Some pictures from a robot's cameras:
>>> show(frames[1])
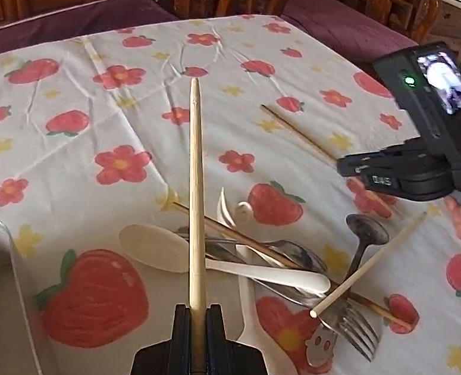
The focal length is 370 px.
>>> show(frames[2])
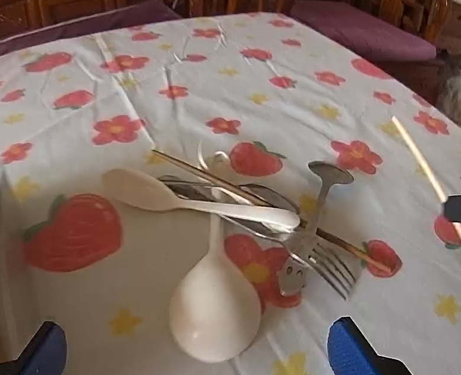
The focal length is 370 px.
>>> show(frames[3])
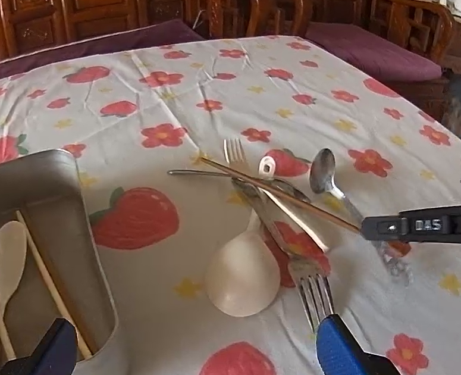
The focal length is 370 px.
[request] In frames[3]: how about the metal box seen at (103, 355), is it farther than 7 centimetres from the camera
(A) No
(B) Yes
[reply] B
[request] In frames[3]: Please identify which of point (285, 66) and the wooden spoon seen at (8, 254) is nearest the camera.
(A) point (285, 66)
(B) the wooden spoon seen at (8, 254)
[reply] B
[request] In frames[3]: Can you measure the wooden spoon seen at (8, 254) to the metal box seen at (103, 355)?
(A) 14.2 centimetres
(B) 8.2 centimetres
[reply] A
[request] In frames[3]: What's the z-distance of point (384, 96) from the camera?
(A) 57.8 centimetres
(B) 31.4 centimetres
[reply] A
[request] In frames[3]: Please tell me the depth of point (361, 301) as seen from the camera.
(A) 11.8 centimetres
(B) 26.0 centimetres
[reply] B
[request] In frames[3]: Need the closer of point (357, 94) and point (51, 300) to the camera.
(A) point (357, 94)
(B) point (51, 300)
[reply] B
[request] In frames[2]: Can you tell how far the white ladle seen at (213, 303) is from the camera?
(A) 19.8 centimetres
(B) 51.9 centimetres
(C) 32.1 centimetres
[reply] A
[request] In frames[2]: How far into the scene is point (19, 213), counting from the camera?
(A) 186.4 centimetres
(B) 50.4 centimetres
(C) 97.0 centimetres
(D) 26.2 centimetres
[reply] D
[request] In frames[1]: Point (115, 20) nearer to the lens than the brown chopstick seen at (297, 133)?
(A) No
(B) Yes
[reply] A
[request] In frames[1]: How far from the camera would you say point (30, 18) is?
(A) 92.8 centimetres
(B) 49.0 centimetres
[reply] A
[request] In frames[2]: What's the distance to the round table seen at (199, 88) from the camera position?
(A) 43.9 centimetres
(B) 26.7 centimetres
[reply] A
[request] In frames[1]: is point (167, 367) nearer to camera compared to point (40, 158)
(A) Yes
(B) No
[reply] A
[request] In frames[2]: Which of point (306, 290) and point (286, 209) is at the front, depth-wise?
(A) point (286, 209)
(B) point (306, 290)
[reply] B
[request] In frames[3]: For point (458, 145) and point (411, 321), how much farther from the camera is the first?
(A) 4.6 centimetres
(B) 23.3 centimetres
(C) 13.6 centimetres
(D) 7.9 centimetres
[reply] B
